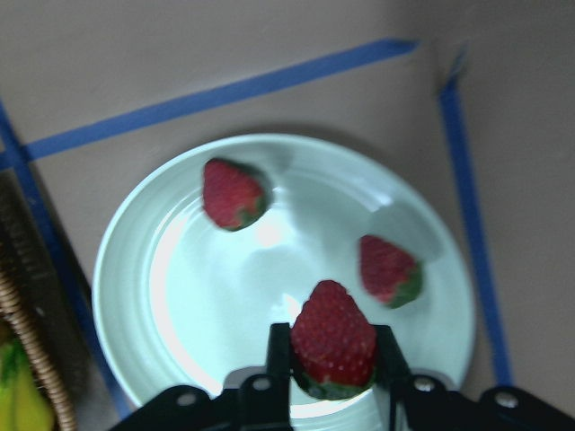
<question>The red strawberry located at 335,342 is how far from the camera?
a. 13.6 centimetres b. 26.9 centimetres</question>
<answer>a.</answer>
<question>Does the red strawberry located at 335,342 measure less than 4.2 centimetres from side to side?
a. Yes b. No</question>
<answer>a.</answer>
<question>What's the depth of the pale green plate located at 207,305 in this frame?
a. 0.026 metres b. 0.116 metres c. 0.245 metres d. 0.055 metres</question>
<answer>c.</answer>
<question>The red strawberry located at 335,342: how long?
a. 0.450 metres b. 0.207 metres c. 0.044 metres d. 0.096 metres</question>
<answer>c.</answer>
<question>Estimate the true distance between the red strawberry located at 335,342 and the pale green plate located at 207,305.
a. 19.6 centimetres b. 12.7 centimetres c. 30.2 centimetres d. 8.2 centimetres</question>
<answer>b.</answer>
